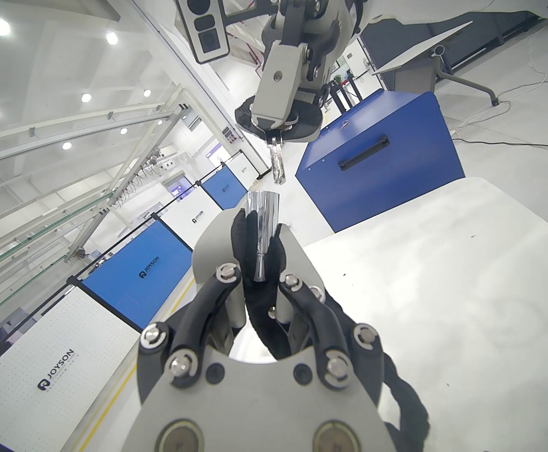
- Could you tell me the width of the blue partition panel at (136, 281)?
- 91.0 cm
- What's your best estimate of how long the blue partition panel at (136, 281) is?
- 131.7 cm
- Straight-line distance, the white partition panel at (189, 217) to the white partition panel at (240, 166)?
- 272.4 cm
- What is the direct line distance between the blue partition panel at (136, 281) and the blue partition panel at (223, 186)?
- 293.5 cm
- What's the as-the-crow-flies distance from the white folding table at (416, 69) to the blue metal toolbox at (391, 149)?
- 225.5 cm
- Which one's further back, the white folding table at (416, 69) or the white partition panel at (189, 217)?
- The white partition panel
